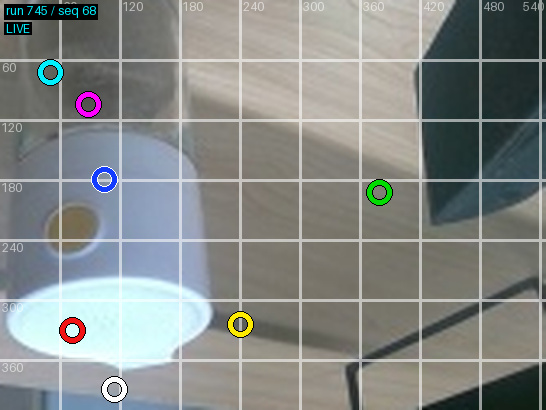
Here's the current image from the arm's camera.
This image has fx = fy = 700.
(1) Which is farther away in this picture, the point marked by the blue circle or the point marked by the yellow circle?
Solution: the point marked by the yellow circle
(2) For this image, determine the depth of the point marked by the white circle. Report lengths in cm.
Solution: around 75.1 cm
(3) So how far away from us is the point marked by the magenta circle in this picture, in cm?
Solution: around 22.5 cm
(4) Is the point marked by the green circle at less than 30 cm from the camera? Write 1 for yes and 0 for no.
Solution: 0
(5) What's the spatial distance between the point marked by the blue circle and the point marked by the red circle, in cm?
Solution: around 5.0 cm
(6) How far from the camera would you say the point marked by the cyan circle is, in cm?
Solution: around 23.7 cm
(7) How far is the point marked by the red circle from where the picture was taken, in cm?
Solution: around 21.5 cm
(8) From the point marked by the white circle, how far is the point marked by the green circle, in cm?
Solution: around 43.9 cm
